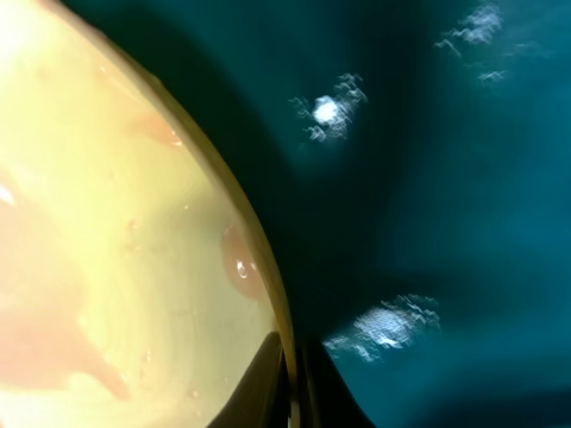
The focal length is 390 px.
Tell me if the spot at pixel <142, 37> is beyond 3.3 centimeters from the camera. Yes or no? yes
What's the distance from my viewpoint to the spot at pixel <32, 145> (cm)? 8.9 centimeters
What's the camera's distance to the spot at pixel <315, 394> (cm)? 6.4 centimeters
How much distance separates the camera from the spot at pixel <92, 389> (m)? 0.114 meters
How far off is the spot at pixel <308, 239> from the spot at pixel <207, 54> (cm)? 4.7 centimeters
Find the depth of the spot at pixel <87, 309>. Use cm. 10.3 centimeters
